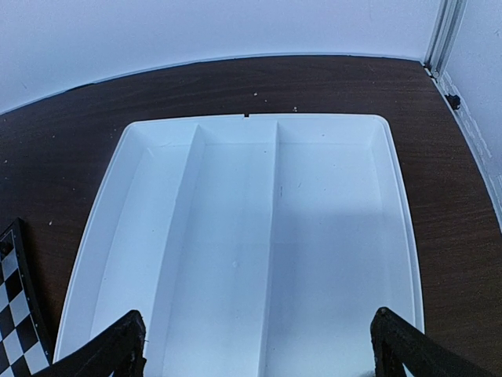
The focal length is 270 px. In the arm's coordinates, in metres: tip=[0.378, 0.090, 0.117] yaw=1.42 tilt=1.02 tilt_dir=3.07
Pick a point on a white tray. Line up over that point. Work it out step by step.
White tray: at (255, 235)
Where the gripper would land: (276, 337)
Offset right in the image ≈ -0.014 m
Offset up in the image ≈ 0.086 m
Image right, in the arm's axes = (cos(yaw), sin(yaw)) = (cos(1.42), sin(1.42)) = (0.150, 0.989)
Image up, in the arm's axes = (-sin(yaw), cos(yaw)) = (-0.989, 0.150)
Move = offset right × image right + offset up × image up = -0.014 × (0.150, 0.989) + 0.086 × (-0.989, 0.150) = (-0.087, -0.001) m
Goal = tip + move = (0.378, 0.090) + (-0.087, -0.001) = (0.291, 0.089) m
Length of the move = √((-0.087)² + (-0.001)²) = 0.087 m
Lined up to begin with (within 0.02 m)? 0.087 ≥ 0.02, so no
